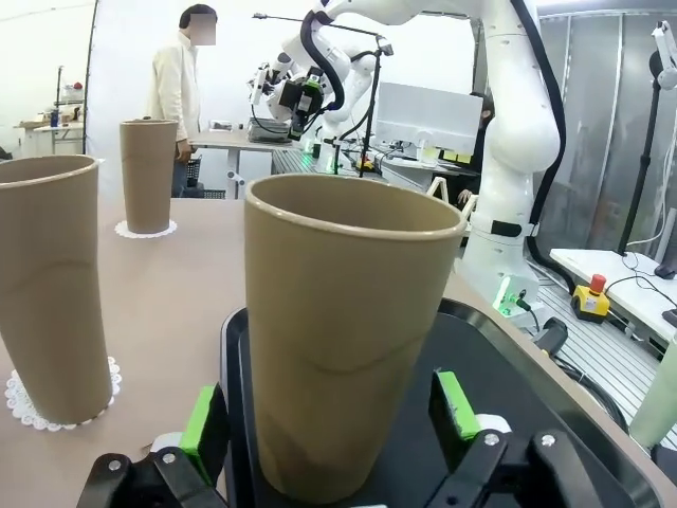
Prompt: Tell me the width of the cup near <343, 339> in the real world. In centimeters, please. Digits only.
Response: 6.8

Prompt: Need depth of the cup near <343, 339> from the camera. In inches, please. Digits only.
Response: 4.9

